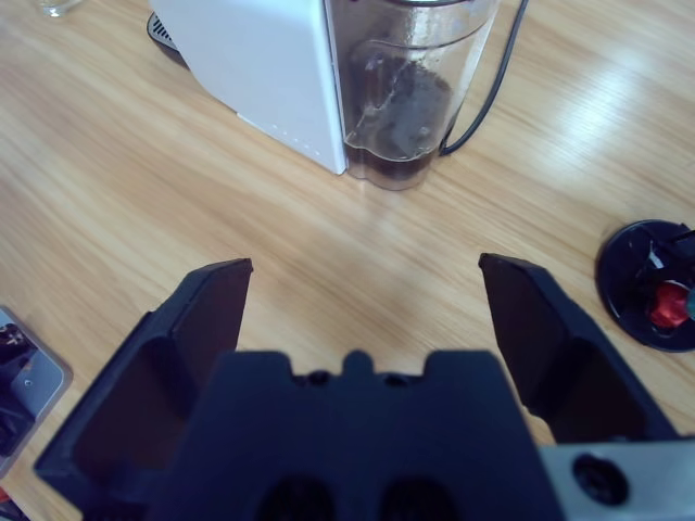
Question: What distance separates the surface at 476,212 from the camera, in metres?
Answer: 0.285 m

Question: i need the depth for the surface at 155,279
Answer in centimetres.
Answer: 27.8 cm

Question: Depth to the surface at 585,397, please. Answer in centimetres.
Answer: 7.3 cm

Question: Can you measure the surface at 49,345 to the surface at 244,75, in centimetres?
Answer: 27.5 cm

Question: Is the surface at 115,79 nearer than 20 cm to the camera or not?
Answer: no

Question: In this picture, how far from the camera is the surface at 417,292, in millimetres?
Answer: 270 mm

